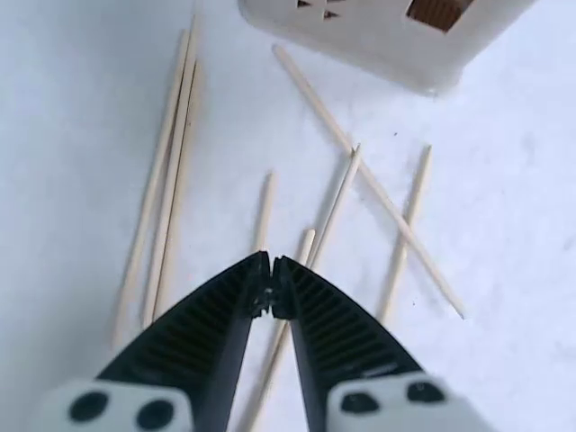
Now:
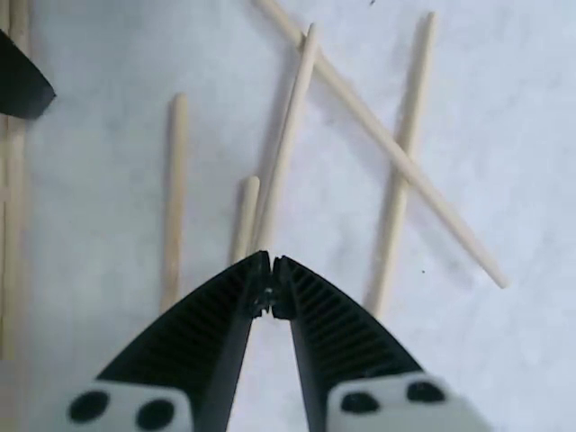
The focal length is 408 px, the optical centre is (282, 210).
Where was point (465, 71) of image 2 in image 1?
[448, 180]
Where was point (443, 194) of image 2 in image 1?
[430, 255]
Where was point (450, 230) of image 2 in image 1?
[433, 278]
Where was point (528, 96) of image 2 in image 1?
[487, 200]
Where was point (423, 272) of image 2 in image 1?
[414, 304]
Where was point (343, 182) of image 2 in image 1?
[367, 239]
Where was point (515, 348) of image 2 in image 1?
[471, 363]
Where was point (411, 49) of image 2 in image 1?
[416, 163]
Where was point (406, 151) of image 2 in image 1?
[408, 224]
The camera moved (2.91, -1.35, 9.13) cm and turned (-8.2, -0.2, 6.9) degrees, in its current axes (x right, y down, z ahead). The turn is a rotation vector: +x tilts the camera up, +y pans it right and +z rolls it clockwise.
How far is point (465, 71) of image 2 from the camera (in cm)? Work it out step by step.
Same point in image 1: (448, 180)
Lens distortion: small
Corrected for the turn = (448, 180) rotated by (8.2, 0.2, -6.9) degrees = (445, 100)
Parallax in y = 100 − 71 = 29 px
Pixels from centre = 100 − 210 = -110 px
Depth = (focal length × move down − pixels from centre × move ahead) / parallax = (408 × (-1.35) − (-110) × 9.13) / 29 = (-550.8 − (-1004.3)) / 29 = 453.5 / 29 = 15.6 cm
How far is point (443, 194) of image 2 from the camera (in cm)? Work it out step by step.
Same point in image 1: (430, 255)
Lens distortion: small
Corrected for the turn = (430, 255) rotated by (8.2, 0.2, -6.9) degrees = (432, 178)
Parallax in y = 178 − 194 = -16 px
Pixels from centre = 178 − 210 = -32 px
Depth = (focal length × move down − pixels from centre × move ahead) / parallax = (408 × (-1.35) − (-32) × 9.13) / (-16) = (-550.8 − (-292.16)) / (-16) = -258.64 / (-16) = 16.2 cm
